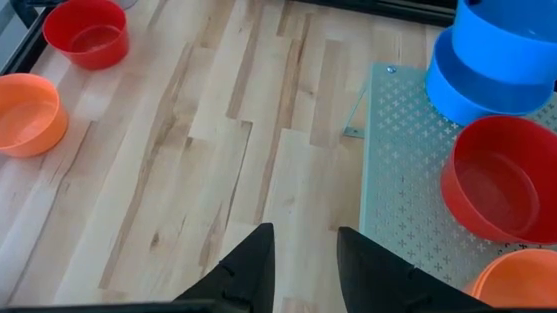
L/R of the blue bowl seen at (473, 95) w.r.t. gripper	right
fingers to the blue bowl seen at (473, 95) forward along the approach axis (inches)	9
